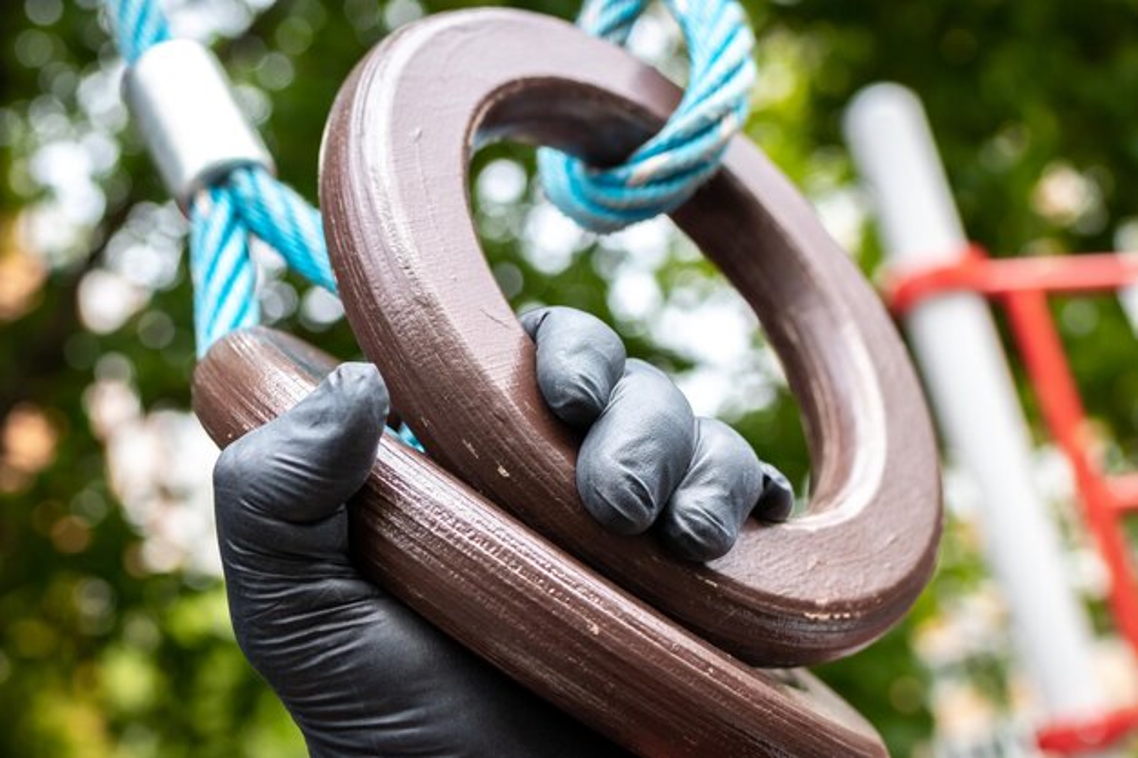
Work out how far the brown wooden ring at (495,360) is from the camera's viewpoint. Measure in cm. Approximately 46.7 centimetres.
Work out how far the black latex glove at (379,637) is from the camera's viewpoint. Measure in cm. Approximately 45.6 centimetres.
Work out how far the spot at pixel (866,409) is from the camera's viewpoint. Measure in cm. Approximately 56.3 centimetres.
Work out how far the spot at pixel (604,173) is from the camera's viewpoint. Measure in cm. Approximately 58.0 centimetres.
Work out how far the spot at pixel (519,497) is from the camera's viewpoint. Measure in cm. Approximately 46.0 centimetres.
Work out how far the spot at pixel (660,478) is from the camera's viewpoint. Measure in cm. Approximately 45.7 centimetres.
